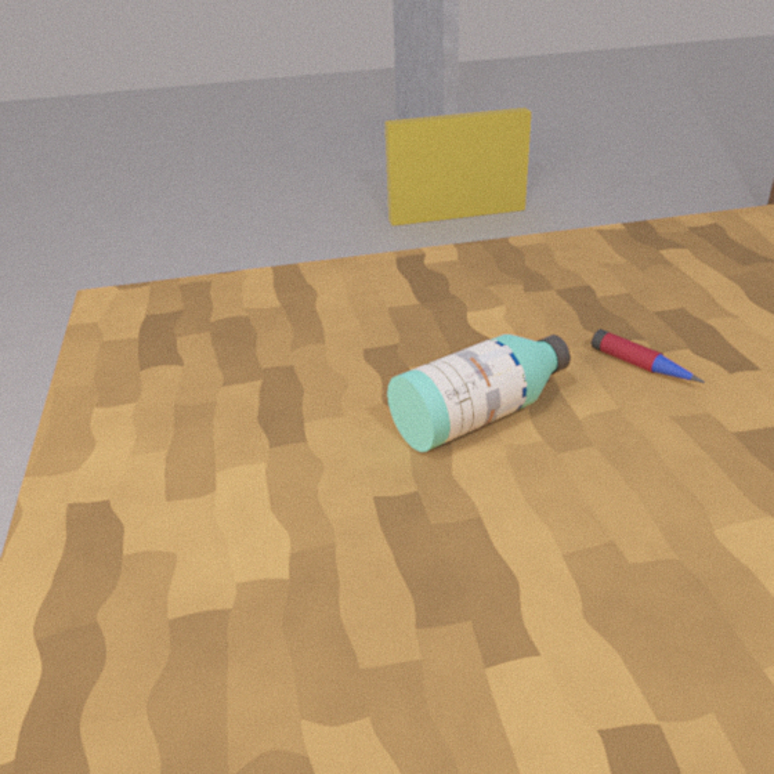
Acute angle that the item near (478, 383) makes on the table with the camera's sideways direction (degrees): 33°
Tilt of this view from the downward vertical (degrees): 56°
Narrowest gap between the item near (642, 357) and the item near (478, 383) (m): 0.060 m
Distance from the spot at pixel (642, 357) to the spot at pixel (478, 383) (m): 0.171 m
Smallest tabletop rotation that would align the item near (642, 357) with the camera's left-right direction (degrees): 47°
